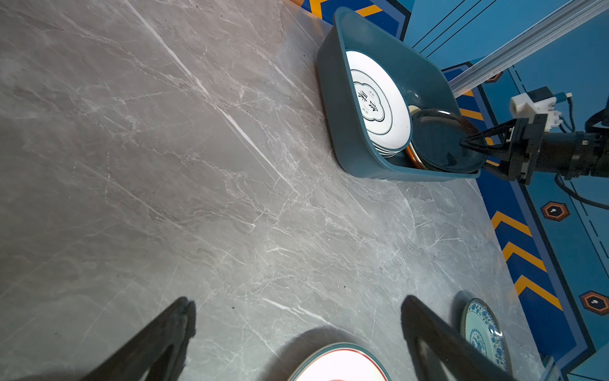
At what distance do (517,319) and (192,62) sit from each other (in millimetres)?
784

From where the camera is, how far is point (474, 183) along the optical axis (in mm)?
588

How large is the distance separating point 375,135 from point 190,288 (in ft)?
1.015

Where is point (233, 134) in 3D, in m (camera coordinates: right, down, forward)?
(-0.072, -0.055, 0.241)

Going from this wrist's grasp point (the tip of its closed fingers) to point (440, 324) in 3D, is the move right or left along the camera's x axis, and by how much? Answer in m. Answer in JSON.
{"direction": "right", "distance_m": 0.052}

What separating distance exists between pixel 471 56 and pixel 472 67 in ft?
0.158

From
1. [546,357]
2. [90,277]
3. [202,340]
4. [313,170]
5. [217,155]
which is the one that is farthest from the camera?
[546,357]

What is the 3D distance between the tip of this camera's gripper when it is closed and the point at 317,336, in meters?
0.163

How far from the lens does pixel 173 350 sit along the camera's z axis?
0.080 meters

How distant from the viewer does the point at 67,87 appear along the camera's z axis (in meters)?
0.174

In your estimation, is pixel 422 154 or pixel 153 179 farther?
pixel 422 154

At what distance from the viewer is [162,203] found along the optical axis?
18.6 cm

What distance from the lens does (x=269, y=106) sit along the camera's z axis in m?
0.280

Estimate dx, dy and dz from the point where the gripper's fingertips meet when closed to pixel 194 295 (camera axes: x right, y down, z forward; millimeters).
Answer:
(-85, 34, 84)

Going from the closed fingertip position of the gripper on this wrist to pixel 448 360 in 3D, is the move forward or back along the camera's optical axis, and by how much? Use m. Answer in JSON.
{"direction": "back", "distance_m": 0.024}

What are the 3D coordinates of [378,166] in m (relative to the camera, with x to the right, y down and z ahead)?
(0.100, -0.023, 0.260)

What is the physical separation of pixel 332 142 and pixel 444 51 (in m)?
0.533

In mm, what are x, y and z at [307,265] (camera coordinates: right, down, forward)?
(11, 84, 242)

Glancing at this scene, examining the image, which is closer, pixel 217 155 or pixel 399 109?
pixel 217 155

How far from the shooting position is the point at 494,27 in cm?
54.0

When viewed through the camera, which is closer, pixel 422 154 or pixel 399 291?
pixel 399 291

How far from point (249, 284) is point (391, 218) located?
0.250m

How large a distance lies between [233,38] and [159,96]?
0.135m

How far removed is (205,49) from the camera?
25.5 centimetres

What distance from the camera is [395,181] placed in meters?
0.385

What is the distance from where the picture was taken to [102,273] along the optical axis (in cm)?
15.4

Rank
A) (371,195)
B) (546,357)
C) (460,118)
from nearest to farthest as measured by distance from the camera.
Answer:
(371,195), (460,118), (546,357)
